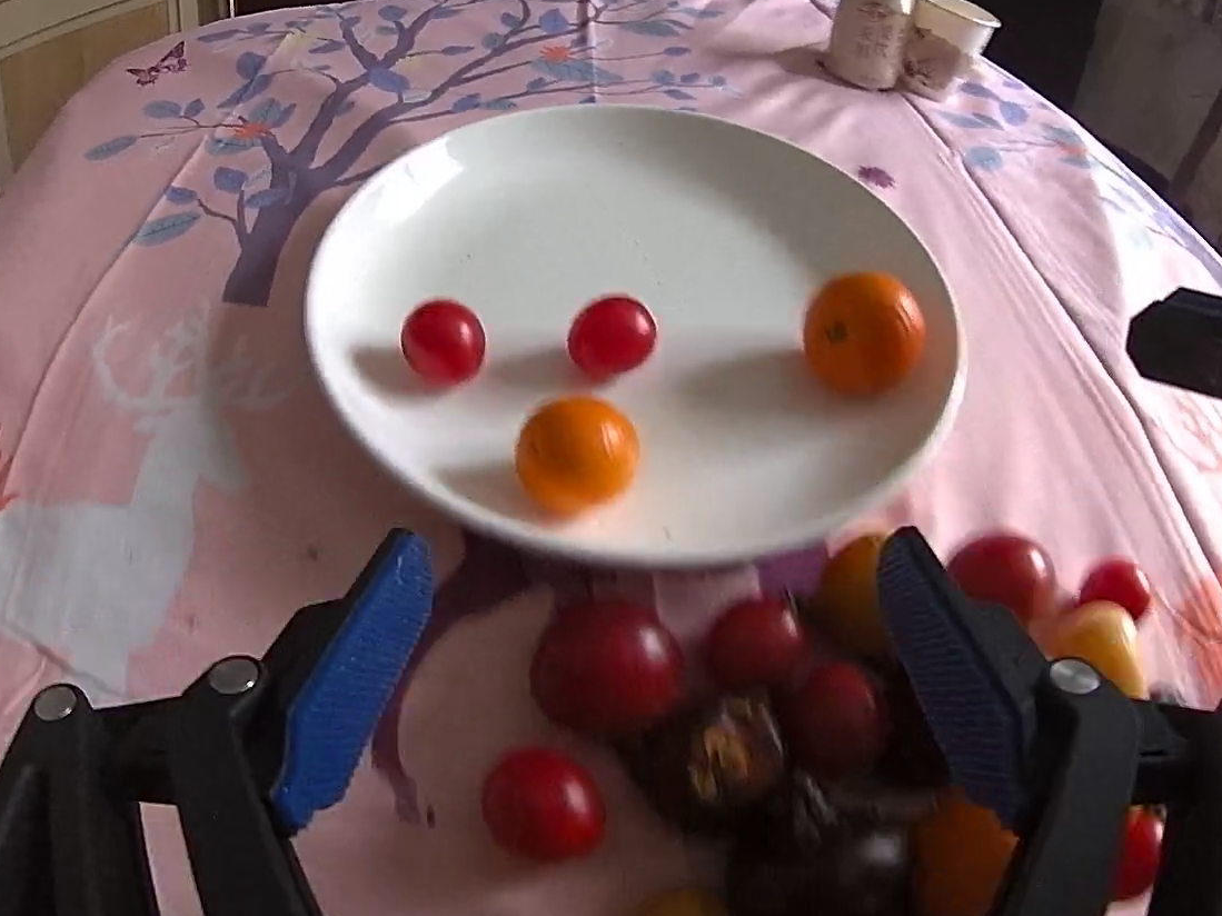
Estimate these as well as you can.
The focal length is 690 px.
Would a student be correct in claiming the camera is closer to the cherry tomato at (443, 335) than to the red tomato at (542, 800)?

no

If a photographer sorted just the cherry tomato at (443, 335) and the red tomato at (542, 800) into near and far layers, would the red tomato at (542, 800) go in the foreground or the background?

the foreground

